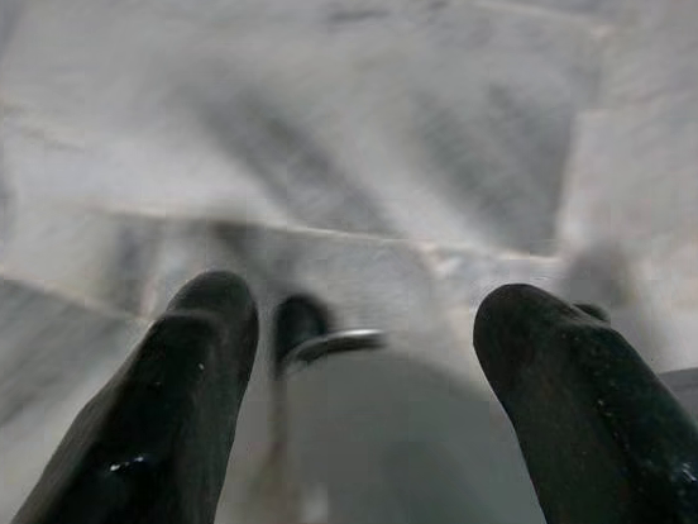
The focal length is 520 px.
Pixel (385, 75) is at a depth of 64.1 centimeters.
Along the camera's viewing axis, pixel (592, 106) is 67.8 centimeters out.
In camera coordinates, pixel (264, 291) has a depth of 61.6 centimeters.
